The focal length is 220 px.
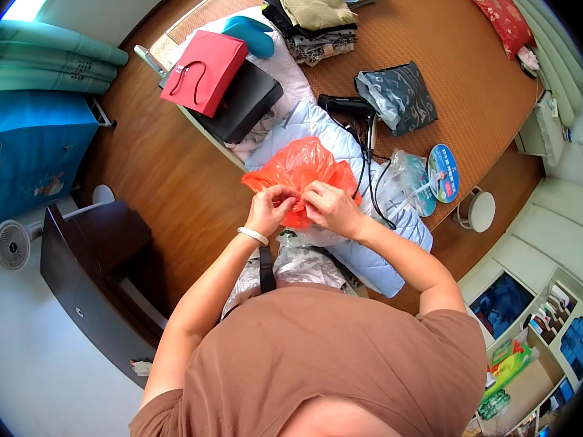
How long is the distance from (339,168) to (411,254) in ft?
1.007

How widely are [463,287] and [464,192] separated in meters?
0.908

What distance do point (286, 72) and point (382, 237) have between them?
2.000 feet

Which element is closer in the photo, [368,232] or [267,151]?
[368,232]

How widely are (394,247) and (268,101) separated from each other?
481mm

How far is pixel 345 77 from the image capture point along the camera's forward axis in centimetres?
66.9

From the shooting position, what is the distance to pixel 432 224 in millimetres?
811

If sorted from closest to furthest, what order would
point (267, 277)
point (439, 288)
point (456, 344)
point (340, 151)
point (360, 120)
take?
point (456, 344) < point (439, 288) < point (267, 277) < point (340, 151) < point (360, 120)

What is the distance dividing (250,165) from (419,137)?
63.9 cm

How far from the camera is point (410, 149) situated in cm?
72.8

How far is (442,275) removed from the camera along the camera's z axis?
1.076 ft

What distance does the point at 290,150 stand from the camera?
1.843 feet

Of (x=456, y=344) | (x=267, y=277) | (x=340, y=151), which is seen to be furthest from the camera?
(x=340, y=151)

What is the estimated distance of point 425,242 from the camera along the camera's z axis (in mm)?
698

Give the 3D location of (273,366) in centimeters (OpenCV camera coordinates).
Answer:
(-1.7, 15.9, 20.1)

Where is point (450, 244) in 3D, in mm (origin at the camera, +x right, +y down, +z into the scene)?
(981, 157, 1110)

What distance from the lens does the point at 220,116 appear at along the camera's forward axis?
52.6 centimetres

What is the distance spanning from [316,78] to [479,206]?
3.935ft

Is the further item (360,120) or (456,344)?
(360,120)

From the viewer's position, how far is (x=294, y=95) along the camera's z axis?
663 millimetres

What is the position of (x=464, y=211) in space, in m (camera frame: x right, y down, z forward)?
(1.111, -0.047, 1.110)

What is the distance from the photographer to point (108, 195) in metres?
1.294

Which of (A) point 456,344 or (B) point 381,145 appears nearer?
(A) point 456,344
